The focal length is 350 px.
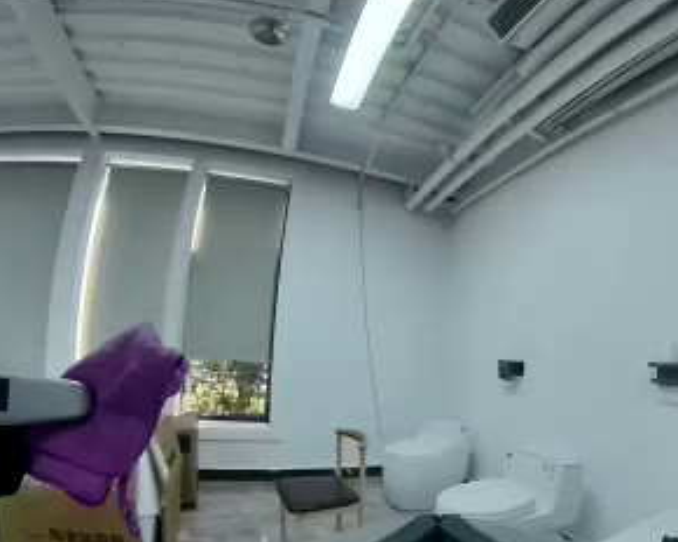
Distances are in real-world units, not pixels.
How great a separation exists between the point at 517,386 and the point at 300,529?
5.400 feet

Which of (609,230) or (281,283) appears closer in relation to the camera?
(609,230)

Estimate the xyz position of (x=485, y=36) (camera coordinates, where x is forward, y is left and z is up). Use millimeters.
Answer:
(1801, -731, 1384)

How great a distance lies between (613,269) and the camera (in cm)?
141.7

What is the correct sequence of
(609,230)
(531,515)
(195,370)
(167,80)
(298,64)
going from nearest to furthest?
(531,515), (609,230), (298,64), (167,80), (195,370)

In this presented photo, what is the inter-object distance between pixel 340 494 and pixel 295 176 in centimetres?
264.7

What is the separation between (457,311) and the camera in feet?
9.639

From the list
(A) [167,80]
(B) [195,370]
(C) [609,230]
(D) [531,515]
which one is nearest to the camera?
(D) [531,515]

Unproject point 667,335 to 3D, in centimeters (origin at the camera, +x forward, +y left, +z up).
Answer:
(105.1, -135.9, -20.7)

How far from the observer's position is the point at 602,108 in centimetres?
161.8

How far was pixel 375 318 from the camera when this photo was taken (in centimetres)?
305.1

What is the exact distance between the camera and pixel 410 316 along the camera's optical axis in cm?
308.2

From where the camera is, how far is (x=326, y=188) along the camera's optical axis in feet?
10.837

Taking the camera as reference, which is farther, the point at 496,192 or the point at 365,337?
the point at 365,337

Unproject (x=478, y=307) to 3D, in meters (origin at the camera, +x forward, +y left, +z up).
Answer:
(2.623, -1.081, -0.262)

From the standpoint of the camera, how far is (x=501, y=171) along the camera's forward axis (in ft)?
8.413

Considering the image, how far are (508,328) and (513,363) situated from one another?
0.288 metres

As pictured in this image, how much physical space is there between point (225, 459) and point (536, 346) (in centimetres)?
249.0

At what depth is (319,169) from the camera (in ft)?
10.943

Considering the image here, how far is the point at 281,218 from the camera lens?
3.234m

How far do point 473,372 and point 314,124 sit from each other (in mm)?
2381

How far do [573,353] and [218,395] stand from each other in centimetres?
267.3

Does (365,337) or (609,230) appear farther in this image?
(365,337)
